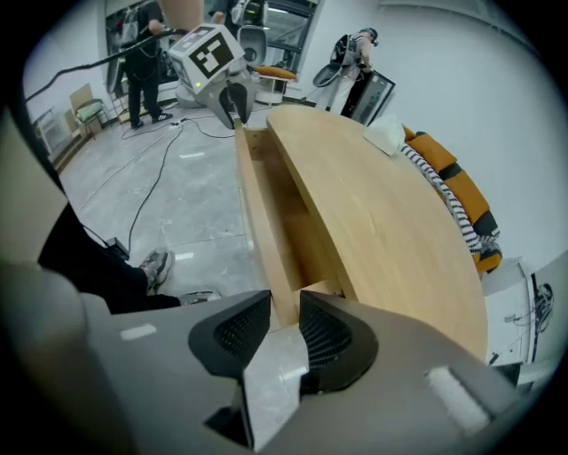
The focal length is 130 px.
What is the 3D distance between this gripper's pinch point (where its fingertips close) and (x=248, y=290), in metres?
0.421

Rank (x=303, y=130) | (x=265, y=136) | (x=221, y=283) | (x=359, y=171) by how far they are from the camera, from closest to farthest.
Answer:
1. (x=359, y=171)
2. (x=303, y=130)
3. (x=265, y=136)
4. (x=221, y=283)

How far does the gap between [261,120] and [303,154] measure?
1.554m

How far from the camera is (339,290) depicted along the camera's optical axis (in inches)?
4.82

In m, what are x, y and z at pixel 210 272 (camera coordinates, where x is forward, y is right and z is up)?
(0.461, -0.289, -0.179)

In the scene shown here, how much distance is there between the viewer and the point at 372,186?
0.553 feet

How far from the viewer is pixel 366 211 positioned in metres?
0.137

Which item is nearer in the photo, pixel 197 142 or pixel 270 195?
pixel 270 195

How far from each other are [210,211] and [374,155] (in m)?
0.655

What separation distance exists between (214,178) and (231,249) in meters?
0.443

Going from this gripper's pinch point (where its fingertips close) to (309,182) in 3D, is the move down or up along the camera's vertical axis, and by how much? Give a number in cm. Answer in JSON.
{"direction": "up", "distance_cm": 9.9}

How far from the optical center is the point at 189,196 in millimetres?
599

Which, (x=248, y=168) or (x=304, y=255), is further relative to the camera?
(x=304, y=255)

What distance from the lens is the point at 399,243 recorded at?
0.411 feet

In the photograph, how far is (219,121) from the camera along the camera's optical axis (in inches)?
42.45

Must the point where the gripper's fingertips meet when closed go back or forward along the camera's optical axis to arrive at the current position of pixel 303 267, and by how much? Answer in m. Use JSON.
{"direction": "forward", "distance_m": 0.075}

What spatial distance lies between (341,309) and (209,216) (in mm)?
644

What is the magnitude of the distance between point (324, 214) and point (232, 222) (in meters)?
0.541

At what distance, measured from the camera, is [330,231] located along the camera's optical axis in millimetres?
112

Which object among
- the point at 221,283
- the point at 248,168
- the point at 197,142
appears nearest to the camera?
the point at 248,168

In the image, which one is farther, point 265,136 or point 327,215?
point 265,136

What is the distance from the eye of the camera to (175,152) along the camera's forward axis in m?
0.748

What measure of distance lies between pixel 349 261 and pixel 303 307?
0.051 metres

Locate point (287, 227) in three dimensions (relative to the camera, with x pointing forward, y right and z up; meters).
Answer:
(0.211, 0.001, -0.002)

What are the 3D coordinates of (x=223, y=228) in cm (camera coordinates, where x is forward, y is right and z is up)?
(56.0, -27.8, -1.4)

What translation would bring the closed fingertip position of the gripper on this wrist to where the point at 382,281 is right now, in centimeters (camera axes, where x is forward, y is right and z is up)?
(-1.0, 9.0, 0.5)

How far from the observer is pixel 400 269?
4.22 inches
